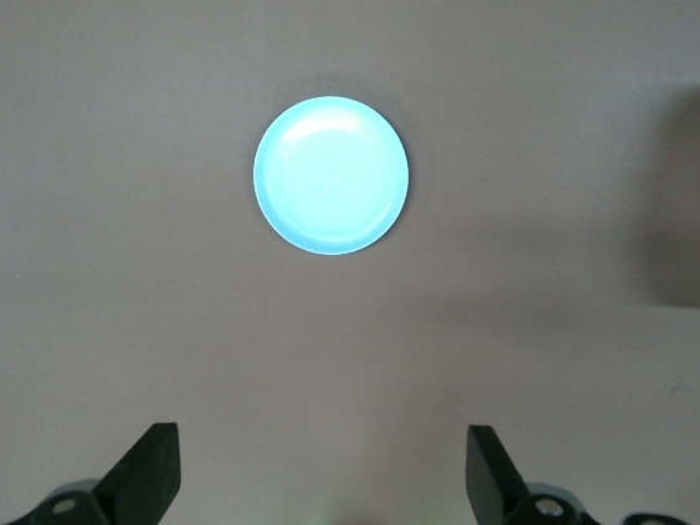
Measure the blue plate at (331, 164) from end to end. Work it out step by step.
True span ≈ 18.4 cm
Edges: (331, 96), (331, 254)
Span in the image = 254 - 96 = 158 px
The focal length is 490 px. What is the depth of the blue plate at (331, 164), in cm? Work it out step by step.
Distance = focal length · true span / span in the image = 490 · 18.4 / 158 = 57.1 cm
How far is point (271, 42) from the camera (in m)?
0.57
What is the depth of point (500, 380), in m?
0.63
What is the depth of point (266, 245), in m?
0.62
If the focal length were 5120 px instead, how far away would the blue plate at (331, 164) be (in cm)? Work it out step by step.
Distance = focal length · true span / span in the image = 5120 · 18.4 / 158 = 596.3 cm
